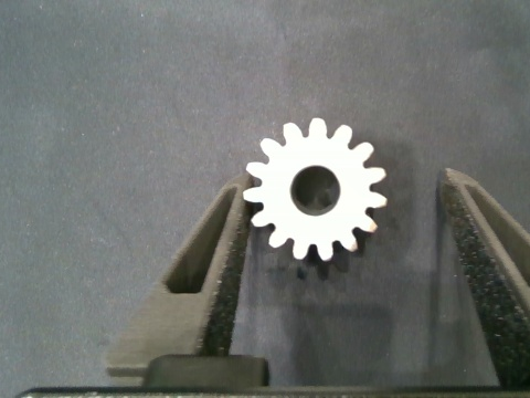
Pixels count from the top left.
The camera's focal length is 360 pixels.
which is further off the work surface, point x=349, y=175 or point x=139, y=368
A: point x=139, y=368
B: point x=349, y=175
A

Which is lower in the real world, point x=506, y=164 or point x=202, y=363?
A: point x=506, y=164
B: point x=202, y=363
A

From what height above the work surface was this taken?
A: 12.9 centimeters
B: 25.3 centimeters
A

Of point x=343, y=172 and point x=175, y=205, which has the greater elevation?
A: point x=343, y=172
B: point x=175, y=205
A

